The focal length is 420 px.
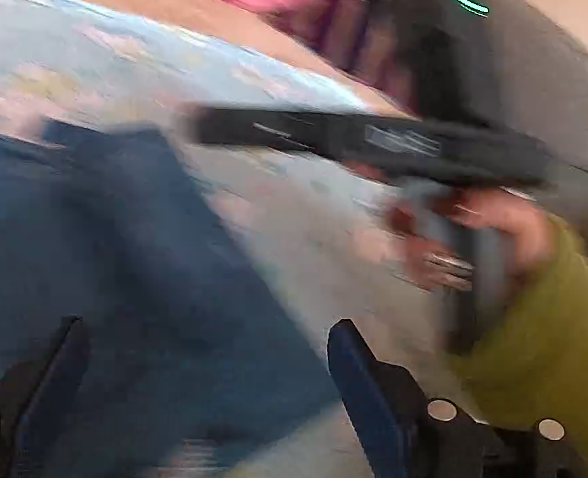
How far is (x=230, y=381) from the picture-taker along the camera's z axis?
0.200 meters

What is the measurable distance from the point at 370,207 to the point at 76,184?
0.329m

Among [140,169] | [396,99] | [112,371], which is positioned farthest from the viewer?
[396,99]

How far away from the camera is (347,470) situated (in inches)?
8.46

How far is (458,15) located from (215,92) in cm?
33.7

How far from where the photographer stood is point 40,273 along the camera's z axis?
170 mm

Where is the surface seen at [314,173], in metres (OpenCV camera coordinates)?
(0.023, -0.070, 0.442)

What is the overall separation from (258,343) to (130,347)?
2.93 inches

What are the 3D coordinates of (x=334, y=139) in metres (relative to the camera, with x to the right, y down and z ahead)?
(0.016, -0.036, 0.152)

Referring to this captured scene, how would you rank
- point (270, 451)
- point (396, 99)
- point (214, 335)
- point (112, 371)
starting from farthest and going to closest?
point (396, 99) > point (214, 335) > point (270, 451) > point (112, 371)

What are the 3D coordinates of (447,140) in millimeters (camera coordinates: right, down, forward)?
(60, -36, 149)

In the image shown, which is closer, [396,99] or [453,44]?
[453,44]

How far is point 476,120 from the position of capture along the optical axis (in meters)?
0.172

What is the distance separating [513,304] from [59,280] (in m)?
0.244

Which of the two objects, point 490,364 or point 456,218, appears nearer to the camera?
point 456,218

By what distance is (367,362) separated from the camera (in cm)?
9.7

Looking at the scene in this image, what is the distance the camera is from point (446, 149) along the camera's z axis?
0.492ft

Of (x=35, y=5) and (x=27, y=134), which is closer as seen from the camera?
(x=27, y=134)

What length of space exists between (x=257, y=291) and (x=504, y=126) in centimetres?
16.9

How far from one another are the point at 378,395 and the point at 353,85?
0.913 m

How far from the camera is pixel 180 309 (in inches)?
8.26

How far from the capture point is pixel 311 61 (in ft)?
2.899

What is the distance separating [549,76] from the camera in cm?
128.9
